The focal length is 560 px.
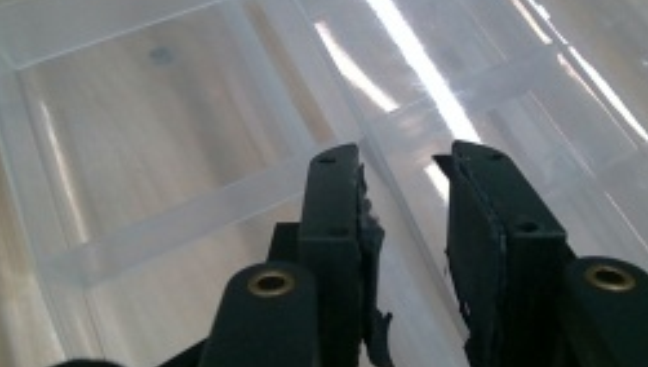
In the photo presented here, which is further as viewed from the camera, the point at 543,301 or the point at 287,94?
the point at 287,94

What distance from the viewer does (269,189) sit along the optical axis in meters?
0.305

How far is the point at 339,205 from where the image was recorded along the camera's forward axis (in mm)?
84

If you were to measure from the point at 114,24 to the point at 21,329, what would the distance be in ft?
0.601

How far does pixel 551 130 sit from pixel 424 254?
0.112 metres

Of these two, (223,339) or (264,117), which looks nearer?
(223,339)

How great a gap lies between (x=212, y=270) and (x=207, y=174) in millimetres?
53

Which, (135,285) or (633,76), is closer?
(135,285)

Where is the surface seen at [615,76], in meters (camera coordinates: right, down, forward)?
(0.185, -0.068, 0.340)

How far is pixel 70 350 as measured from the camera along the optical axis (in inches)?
10.71

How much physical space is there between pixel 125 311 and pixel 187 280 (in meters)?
0.031

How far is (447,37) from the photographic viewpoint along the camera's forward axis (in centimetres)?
35.1

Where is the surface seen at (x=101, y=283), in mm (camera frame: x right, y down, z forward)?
(-108, 48, 285)

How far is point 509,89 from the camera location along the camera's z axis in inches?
13.20

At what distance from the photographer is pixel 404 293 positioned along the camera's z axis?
0.928 feet

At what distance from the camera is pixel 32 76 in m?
0.334

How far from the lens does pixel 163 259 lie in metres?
0.289

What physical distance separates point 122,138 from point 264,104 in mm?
80

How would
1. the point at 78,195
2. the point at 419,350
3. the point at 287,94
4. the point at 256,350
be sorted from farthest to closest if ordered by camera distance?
the point at 287,94 > the point at 78,195 > the point at 419,350 > the point at 256,350

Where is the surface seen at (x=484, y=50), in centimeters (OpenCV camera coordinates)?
(10.2, -8.5, 34.7)

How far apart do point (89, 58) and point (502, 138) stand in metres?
0.250

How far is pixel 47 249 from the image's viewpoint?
0.956 feet

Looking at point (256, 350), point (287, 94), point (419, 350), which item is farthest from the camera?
point (287, 94)
